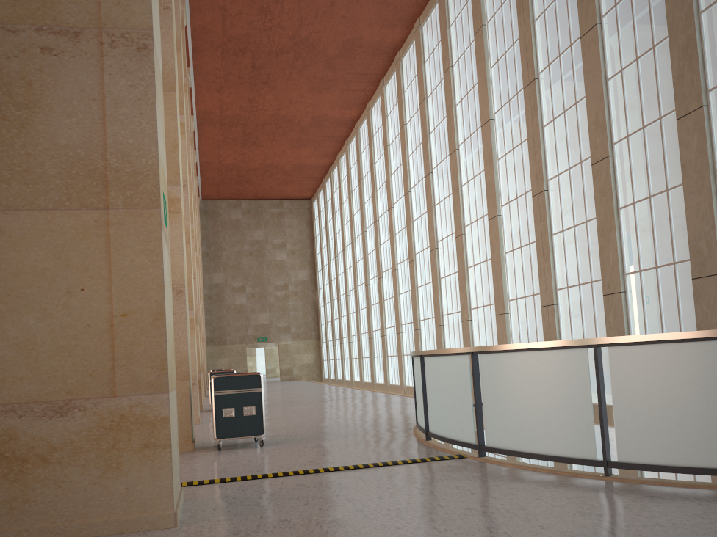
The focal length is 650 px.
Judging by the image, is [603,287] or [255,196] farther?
[255,196]

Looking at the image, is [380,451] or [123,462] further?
[380,451]

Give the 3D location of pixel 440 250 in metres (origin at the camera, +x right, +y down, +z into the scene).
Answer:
(3.69, -0.80, 29.43)

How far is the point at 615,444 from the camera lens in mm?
16856

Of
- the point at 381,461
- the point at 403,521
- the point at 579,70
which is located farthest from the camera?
the point at 579,70

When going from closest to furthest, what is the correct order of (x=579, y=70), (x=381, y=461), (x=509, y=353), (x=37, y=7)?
(x=37, y=7) → (x=509, y=353) → (x=381, y=461) → (x=579, y=70)

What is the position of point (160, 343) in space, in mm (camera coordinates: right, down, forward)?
(-2186, 832, 7139)

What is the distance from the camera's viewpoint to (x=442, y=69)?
2868 centimetres

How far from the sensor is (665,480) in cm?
757

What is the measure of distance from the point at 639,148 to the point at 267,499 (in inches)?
495

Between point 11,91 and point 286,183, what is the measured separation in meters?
50.5

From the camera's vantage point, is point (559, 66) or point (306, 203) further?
point (306, 203)

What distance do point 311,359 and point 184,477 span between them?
51594mm

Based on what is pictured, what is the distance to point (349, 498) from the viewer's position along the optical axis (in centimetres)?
776

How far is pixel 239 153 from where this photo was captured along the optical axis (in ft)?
160

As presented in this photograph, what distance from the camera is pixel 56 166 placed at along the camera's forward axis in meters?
7.22

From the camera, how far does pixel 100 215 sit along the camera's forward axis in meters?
7.23

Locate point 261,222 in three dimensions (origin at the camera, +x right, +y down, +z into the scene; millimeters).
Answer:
(-9180, -4326, 62273)

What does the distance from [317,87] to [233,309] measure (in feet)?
91.8

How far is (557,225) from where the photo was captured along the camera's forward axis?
1961cm

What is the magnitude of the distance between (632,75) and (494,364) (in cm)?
992

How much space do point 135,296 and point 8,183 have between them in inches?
70.7

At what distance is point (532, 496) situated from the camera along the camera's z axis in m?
7.27
